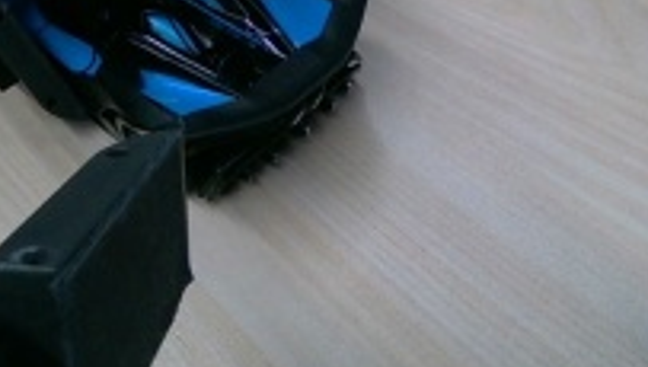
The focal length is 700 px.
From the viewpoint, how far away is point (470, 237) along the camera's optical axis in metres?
0.167

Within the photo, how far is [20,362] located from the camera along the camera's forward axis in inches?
2.72

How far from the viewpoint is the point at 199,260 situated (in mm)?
175

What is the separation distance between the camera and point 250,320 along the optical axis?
0.163 metres

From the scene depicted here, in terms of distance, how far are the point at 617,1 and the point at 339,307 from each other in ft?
0.428

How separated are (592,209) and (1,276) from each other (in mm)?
138

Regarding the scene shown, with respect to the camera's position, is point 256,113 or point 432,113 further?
point 432,113

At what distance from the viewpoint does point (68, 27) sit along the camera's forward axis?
196mm

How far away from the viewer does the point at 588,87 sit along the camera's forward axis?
0.620ft

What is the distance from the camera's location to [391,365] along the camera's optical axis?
6.00 inches

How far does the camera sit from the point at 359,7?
0.181 m

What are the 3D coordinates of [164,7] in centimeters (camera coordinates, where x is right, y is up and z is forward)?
(-4.3, 4.8, 18.9)

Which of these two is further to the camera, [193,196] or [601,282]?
[193,196]

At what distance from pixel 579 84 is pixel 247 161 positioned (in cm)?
9.4

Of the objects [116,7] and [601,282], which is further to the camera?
[116,7]

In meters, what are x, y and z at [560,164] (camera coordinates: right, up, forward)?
(0.061, 0.005, 0.176)

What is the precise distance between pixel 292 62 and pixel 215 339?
0.221 feet

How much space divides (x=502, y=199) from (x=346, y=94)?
2.20 inches

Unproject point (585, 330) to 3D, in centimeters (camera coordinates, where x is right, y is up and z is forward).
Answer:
(5.7, -3.1, 15.0)

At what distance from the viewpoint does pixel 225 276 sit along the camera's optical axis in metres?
0.171

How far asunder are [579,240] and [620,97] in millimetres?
49
